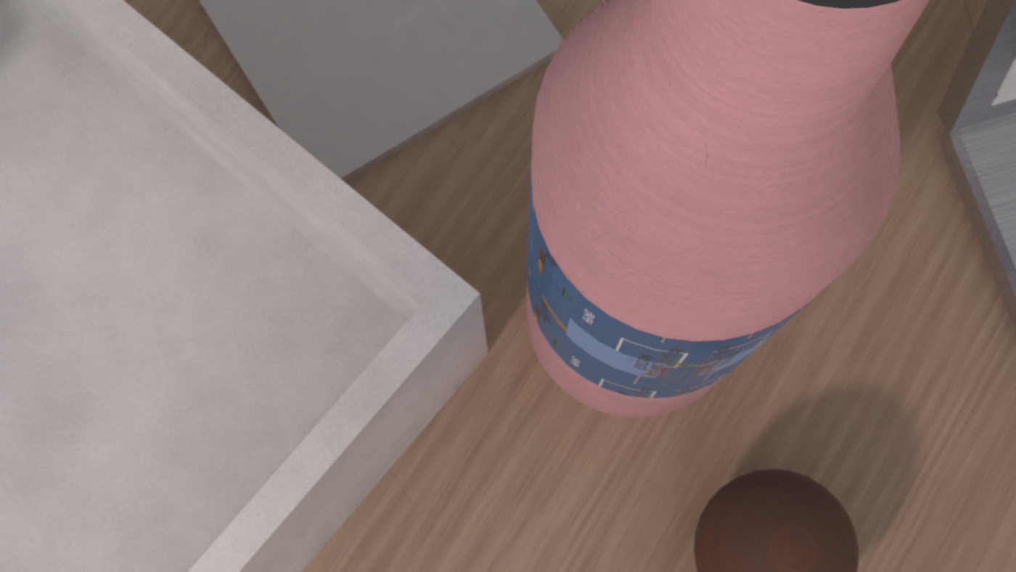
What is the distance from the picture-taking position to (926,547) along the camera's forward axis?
31.3 cm

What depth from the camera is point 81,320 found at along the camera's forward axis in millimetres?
325

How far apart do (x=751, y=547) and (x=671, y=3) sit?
171 millimetres

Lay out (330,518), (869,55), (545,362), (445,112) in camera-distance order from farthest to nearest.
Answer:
(445,112) > (545,362) > (330,518) > (869,55)

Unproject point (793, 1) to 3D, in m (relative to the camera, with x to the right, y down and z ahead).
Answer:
(0.028, -0.028, 0.118)

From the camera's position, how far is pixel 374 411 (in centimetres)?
24.7

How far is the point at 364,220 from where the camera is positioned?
0.256 m

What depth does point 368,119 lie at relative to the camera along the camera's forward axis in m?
0.337

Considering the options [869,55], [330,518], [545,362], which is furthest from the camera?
[545,362]

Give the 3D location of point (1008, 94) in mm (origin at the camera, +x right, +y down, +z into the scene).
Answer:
(133, -51, 316)

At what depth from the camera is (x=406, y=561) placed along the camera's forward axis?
1.028 feet

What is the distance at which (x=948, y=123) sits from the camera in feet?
1.072

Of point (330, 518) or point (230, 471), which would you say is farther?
point (230, 471)

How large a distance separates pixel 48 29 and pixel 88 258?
7.1 centimetres

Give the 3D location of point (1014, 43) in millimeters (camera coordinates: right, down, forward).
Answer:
(125, -60, 294)

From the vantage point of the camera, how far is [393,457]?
1.021 ft

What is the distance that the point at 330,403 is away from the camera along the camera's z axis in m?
0.320

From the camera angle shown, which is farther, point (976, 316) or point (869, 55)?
point (976, 316)

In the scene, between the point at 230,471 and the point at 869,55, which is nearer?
the point at 869,55

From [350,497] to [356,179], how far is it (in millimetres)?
93

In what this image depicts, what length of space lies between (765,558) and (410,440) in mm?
98

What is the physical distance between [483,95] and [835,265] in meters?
0.173

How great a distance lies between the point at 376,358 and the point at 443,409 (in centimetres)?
7.6
